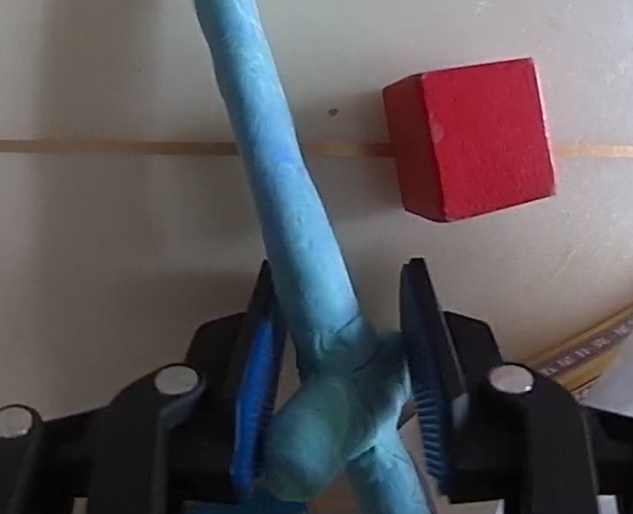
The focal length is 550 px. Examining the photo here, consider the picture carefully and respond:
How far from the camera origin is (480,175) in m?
0.11

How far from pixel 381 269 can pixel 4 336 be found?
0.10 meters

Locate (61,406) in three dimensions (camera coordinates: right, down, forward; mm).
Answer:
(-68, 43, 133)

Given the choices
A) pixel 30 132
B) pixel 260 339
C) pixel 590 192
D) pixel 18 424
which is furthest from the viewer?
pixel 590 192

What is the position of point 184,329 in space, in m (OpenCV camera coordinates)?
(-0.032, 0.019, 0.134)

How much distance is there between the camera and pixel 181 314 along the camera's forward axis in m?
0.13

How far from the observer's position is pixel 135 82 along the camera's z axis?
12.1 cm

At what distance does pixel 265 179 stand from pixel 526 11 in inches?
3.44

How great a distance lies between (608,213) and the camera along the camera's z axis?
0.474 ft

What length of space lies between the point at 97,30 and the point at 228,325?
76 mm

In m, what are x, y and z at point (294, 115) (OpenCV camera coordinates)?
(-0.005, -0.033, 0.127)

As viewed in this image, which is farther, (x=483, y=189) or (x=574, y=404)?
(x=483, y=189)

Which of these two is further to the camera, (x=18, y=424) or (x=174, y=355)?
(x=174, y=355)

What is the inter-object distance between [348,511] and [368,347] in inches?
2.90

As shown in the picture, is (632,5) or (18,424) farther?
(632,5)

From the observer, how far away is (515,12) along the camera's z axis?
130 mm

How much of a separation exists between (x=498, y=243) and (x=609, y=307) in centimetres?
4.6

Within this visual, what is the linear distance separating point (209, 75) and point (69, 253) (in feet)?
0.18

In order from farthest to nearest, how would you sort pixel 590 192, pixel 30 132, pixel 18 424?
pixel 590 192 > pixel 30 132 > pixel 18 424

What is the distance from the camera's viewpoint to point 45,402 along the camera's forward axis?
132mm

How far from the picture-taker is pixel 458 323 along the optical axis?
3.91 inches

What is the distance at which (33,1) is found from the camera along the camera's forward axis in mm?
113

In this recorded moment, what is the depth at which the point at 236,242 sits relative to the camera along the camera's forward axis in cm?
13.1
